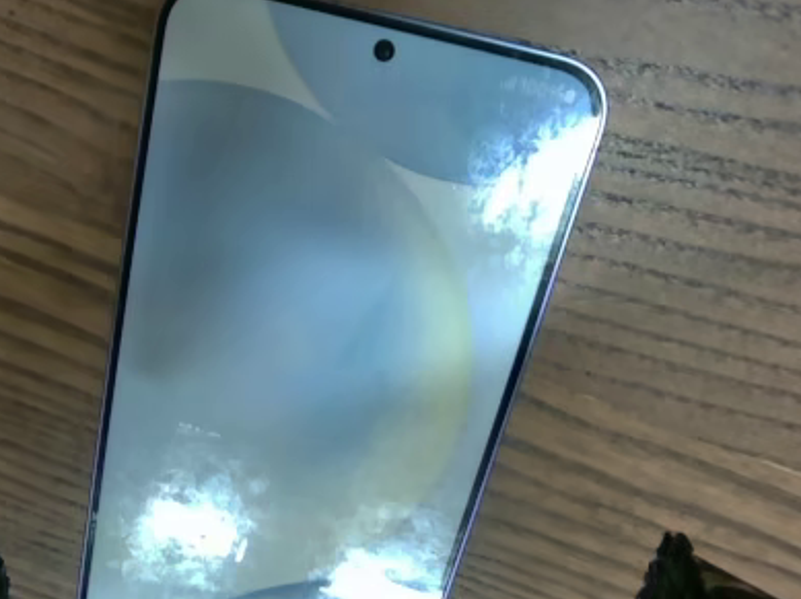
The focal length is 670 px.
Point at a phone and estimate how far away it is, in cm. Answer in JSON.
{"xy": [369, 143], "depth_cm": 11.0}
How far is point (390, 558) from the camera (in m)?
0.134
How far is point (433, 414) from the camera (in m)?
0.124
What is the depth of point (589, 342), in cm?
12.9
